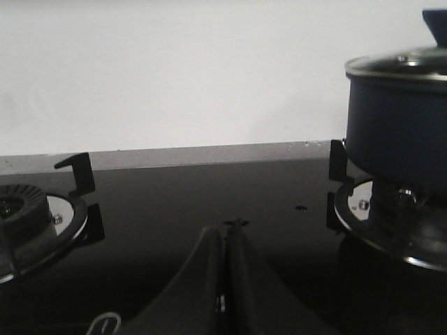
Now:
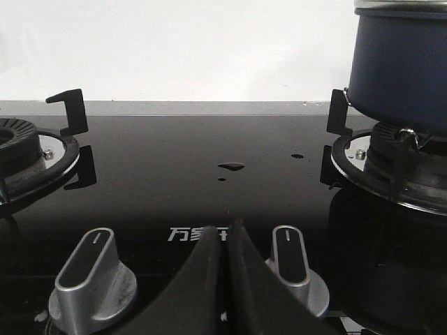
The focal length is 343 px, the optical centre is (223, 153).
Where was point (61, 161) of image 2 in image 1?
[71, 226]
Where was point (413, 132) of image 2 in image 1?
[411, 193]
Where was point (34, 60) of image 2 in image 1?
[42, 116]
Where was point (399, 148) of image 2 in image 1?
[400, 203]
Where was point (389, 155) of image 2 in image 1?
[391, 209]
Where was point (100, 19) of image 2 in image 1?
[105, 75]
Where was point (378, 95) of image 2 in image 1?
[374, 154]
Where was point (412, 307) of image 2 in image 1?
out of view
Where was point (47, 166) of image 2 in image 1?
[57, 232]
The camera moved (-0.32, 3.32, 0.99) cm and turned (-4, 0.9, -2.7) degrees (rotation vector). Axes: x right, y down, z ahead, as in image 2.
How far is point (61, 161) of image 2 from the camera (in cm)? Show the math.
In image 1: (71, 226)
Lens distortion: small
With the camera's turn undone = (71, 226) rotated by (4, -0.9, 2.7) degrees = (64, 194)
Shift in y = 194 − 161 = 33 px
Pixels from centre = 194 − 153 = 41 px
Depth = (focal length × move down − pixels from centre × move ahead) ÷ shift = (343 × 3.32 − 41 × 0.99) ÷ 33 = (1138.76 − 40.59) ÷ 33 = 1098.17 ÷ 33 = 33.3 cm
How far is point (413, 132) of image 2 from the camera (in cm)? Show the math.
In image 1: (411, 193)
Lens distortion: small
With the camera's turn undone = (411, 193) rotated by (4, -0.9, 2.7) degrees = (401, 177)
Shift in y = 177 − 132 = 45 px
Pixels from centre = 177 − 153 = 24 px
Depth = (focal length × move down − pixels from centre × move ahead) ÷ shift = (343 × 3.32 − 24 × 0.99) ÷ 45 = (1138.76 − 23.76) ÷ 45 = 1115 ÷ 45 = 24.8 cm
